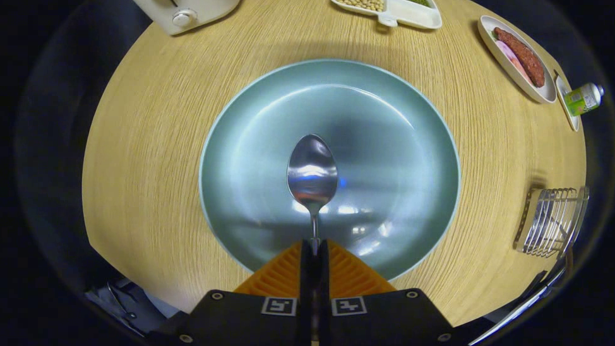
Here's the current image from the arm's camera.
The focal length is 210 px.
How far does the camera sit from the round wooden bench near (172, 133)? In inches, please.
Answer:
8.2 in.
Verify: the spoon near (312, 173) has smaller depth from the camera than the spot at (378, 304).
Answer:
No.
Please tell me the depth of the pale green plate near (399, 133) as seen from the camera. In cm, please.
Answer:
Somewhere near 16.8 cm.
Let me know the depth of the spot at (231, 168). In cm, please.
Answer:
17.9 cm from the camera.
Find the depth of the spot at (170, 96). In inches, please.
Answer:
8.3 in or so.
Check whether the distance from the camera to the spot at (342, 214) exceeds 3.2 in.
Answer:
Yes.
